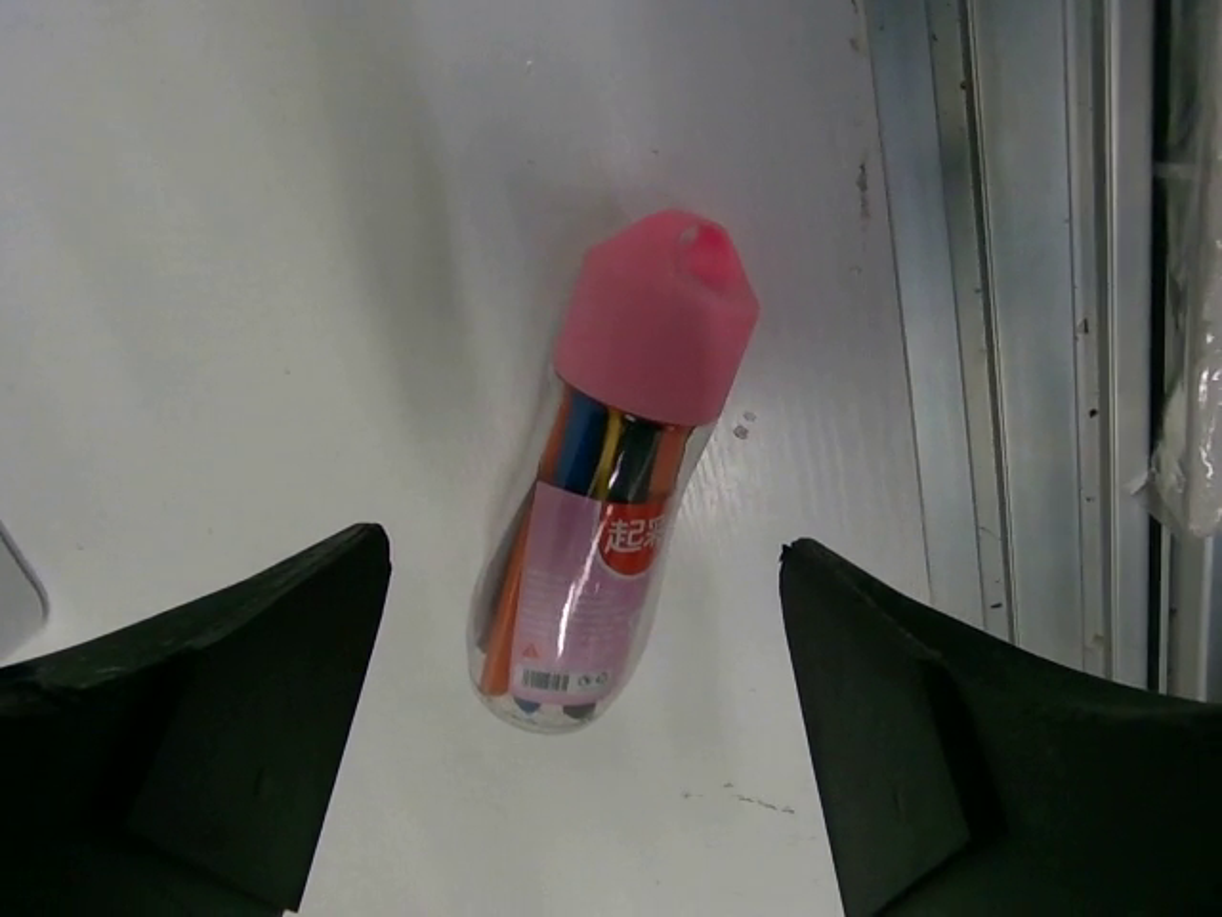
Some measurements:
Question: Does a 2 cm opening suffice to grasp the bottle located at <663, 310> across its width? (Y/N)
Answer: N

Question: Give the true size of the bottle located at <663, 310> along its longest axis. Reply in plain English.
Answer: Around 13.5 cm, longest side.

